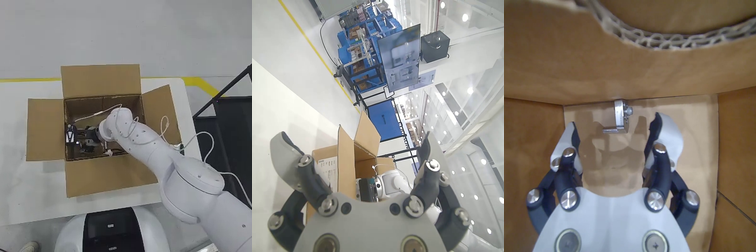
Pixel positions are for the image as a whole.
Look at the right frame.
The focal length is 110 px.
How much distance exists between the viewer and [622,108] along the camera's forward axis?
133 mm

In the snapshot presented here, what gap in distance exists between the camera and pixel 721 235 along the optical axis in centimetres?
16.2

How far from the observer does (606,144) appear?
0.535ft

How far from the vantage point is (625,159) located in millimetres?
167

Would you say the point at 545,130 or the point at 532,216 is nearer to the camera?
the point at 532,216

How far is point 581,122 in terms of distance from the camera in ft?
0.52

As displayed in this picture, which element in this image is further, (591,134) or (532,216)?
(591,134)

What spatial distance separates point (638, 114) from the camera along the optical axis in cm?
16.1

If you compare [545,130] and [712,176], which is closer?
[545,130]

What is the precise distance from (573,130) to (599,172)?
94mm

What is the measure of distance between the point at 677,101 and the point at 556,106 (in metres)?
0.17

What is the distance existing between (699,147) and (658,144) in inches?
4.52

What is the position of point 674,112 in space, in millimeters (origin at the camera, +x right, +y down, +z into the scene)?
(60, -19, 163)

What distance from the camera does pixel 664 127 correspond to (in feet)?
0.32

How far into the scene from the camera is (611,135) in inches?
6.38

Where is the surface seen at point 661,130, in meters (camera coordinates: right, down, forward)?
(0.025, 0.004, 0.094)

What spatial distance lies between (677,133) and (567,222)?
0.09 meters
